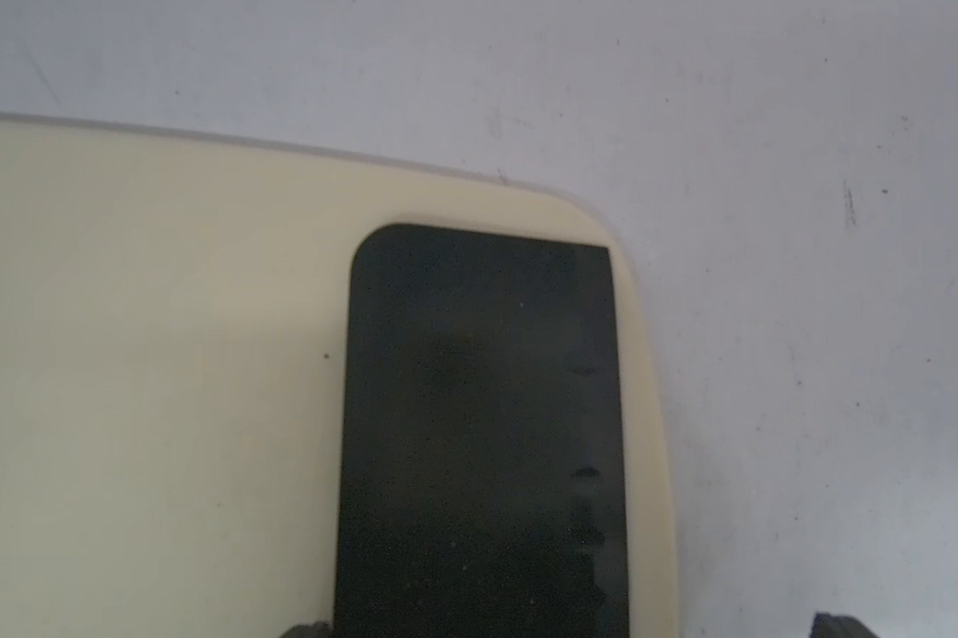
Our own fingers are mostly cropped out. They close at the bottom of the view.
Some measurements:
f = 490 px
the cutting board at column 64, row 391 distance from viewpoint	0.097 m
the knife side-to-side offset from the jaws	left 0.013 m
fingers to the knife forward along the tool axis	0.018 m
wrist image vertical delta from the gripper axis to the cutting board	up 0.037 m
Image-frame vertical shift to point the gripper at the knife	up
sideways offset of the cutting board from fingertips	left 0.094 m
